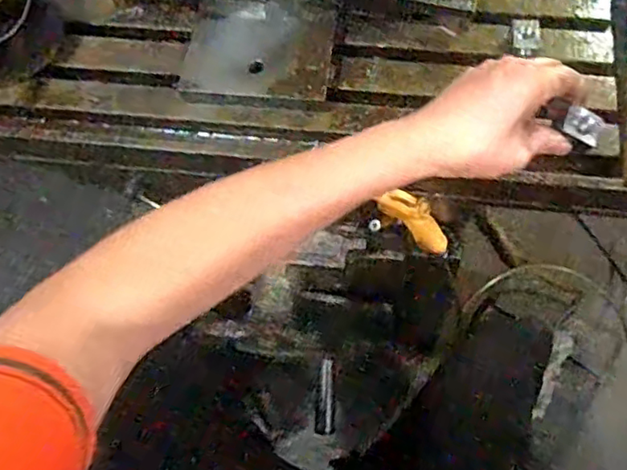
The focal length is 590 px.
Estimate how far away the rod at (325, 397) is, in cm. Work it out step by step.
Endpoints: (325, 357), (324, 436)
True size ~ 8.7 cm
Size in the image = sqrt((325 - 324)**2 + (436 - 357)**2) = 79 px
Depth = focal length * true size / size in the image = 590 * 8.7 / 79 = 65.0 cm
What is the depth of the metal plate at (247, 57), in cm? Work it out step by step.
Endpoints: (187, 47), (331, 57)
True size ~ 12.9 cm
Size in the image = sqrt((331 - 187)**2 + (57 - 47)**2) = 144 px
Depth = focal length * true size / size in the image = 590 * 12.9 / 144 = 52.9 cm
